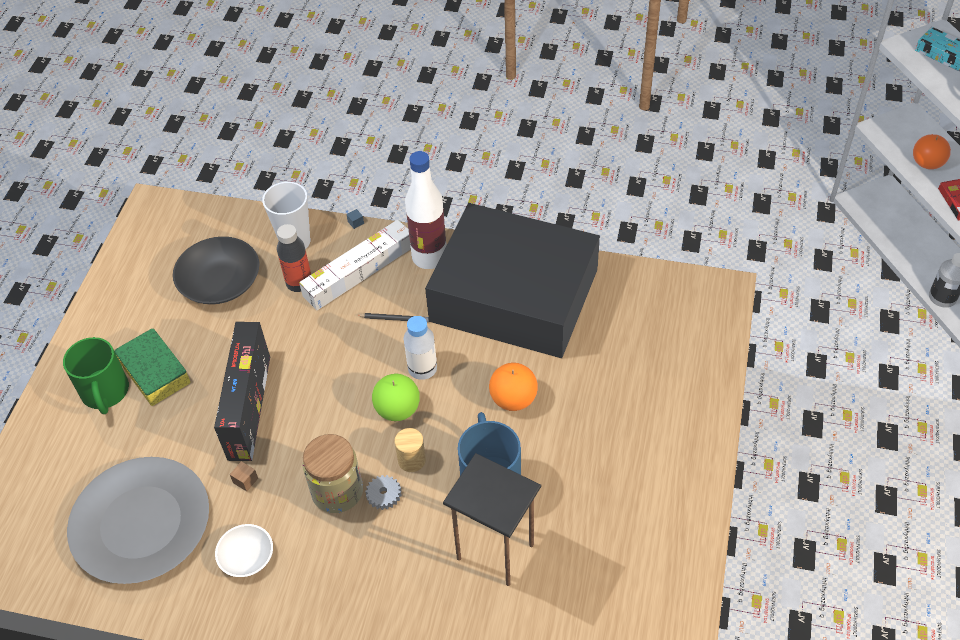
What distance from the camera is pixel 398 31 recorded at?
338.6 centimetres

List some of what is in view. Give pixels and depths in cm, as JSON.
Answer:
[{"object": "sponge", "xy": [152, 366], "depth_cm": 182.9}, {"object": "box", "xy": [242, 392], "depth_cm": 172.3}]

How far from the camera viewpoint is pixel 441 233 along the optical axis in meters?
1.92

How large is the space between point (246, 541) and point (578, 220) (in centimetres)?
148.4

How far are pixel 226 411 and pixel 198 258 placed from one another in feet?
1.26

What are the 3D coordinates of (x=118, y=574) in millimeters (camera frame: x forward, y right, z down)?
(1643, -503, 354)

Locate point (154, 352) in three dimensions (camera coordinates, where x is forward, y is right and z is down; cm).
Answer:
(184.6, -50.9, 5.1)

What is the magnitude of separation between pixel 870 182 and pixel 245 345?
1811mm

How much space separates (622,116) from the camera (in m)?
3.14

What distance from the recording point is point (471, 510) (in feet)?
4.95

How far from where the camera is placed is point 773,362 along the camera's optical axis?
104.21 inches

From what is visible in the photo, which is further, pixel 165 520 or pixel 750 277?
pixel 750 277

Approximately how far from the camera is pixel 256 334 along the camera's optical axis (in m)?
1.79

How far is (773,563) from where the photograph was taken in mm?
2354

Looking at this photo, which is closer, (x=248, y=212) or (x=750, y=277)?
(x=750, y=277)

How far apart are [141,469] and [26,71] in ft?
6.56

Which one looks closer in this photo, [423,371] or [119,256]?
[423,371]

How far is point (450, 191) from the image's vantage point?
299.9 cm
